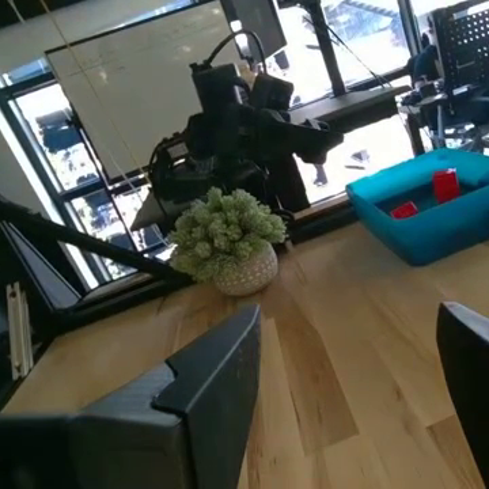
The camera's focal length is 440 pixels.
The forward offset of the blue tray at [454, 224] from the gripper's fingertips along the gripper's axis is 396 mm.
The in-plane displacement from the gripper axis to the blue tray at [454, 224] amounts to 156 mm right and 102 mm down.
